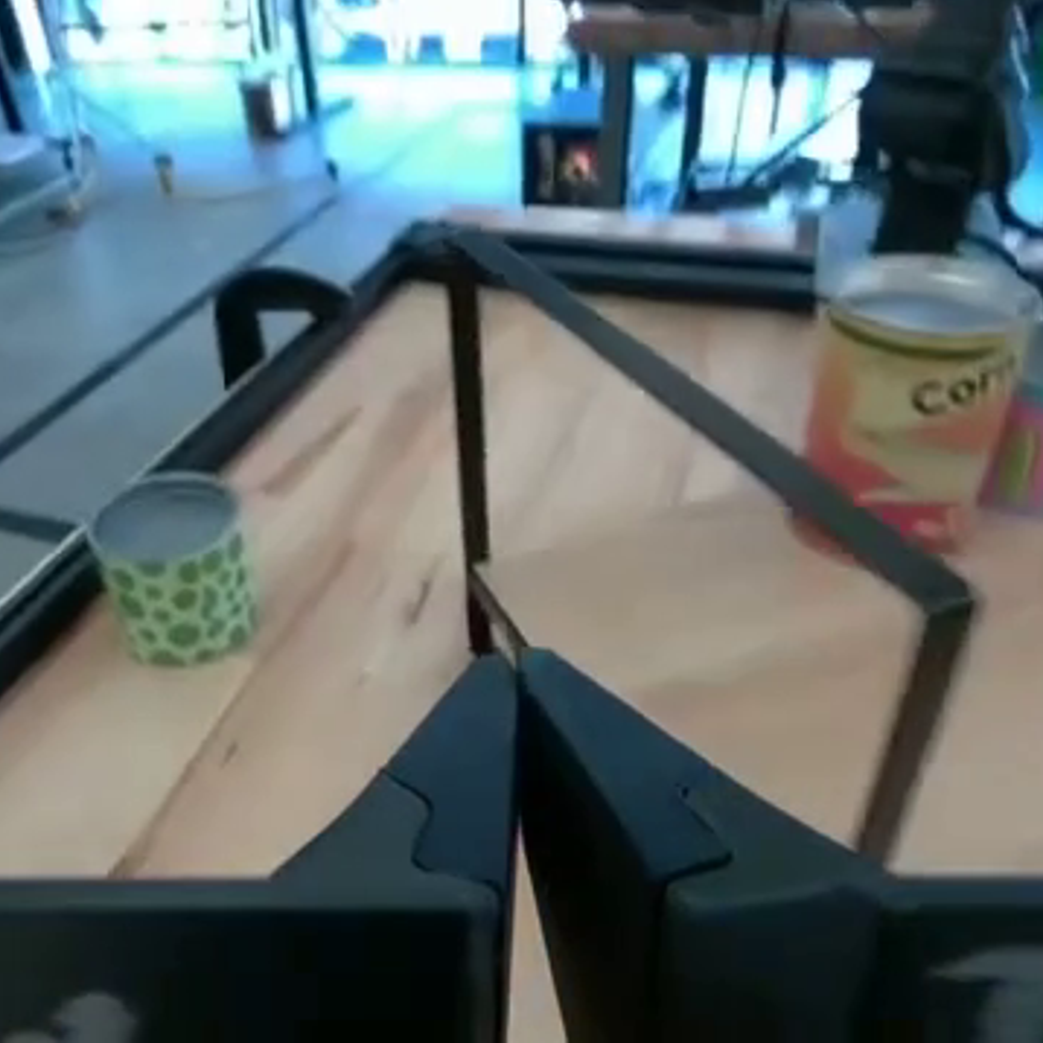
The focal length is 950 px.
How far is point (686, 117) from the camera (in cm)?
274.2
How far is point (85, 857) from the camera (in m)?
0.329
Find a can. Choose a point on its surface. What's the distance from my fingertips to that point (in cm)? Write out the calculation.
Where the fingertips would meet: pixel (507, 693), depth: about 11.0 cm
Can: pixel (930, 316), depth: about 30.9 cm
Ahead = object depth - fingertip depth = 30.9 - 11.0 = 19.9 cm
Right of the fingertips: about 15.8 cm
Down from the fingertips: about -8.9 cm
Total distance = sqrt(ahead^2 + right^2 + down^2) = sqrt(19.9^2 + 15.8^2 + (-8.9)^2) = 26.9 cm
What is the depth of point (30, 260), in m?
3.199
